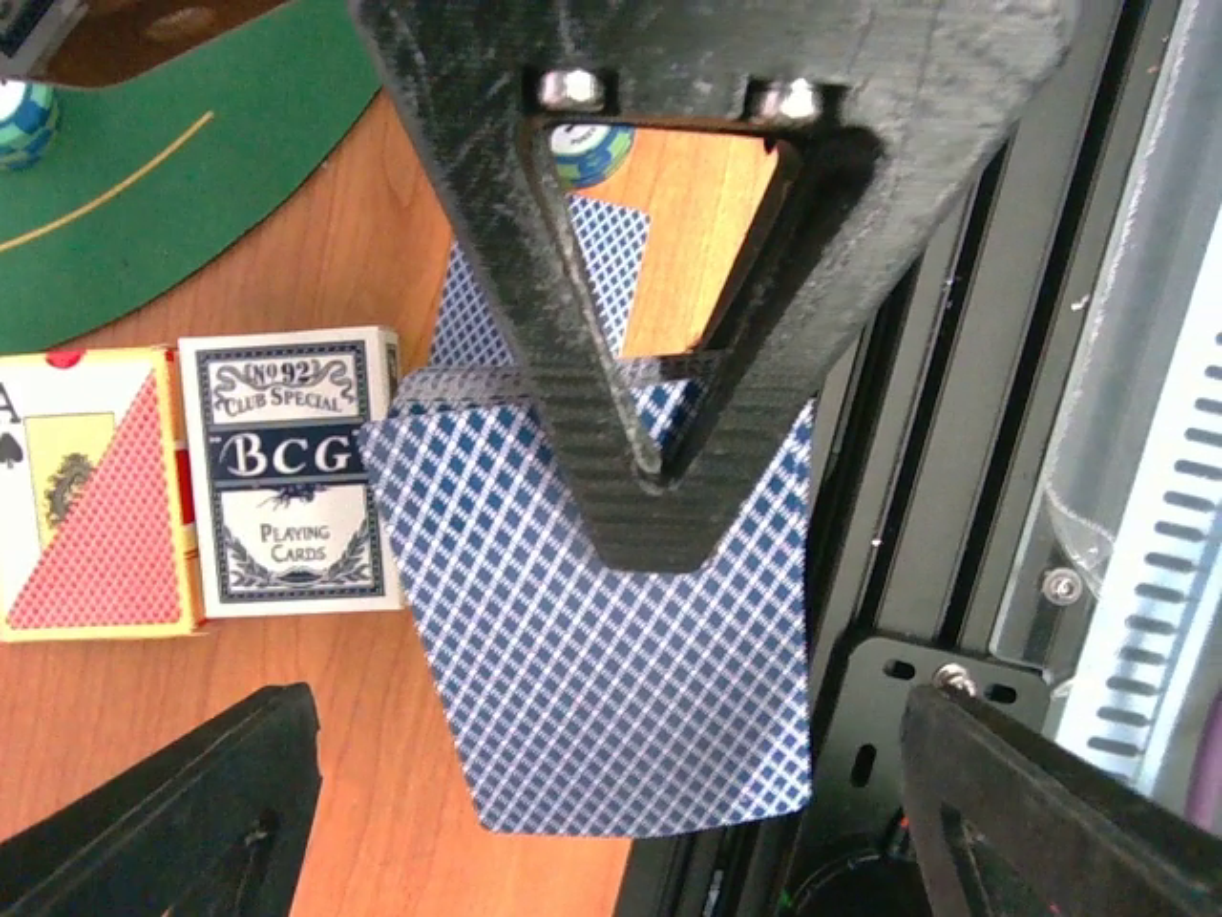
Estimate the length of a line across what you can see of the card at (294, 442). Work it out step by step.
Physical size ≈ 8.8 cm
Endpoints: (287, 332), (305, 612)
Size in pixels = √((305 - 287)² + (612 - 332)²) = 281 px
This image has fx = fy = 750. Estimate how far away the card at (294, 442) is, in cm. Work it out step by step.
Distance = focal length · physical size / size in pixels = 750 · 8.8 / 281 = 23.5 cm
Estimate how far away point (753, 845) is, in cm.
26.3
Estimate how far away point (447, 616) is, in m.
0.117
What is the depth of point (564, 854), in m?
0.260
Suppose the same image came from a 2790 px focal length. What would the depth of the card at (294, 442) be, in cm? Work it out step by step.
Distance = focal length · physical size / size in pixels = 2790 · 8.8 / 281 = 87.4 cm
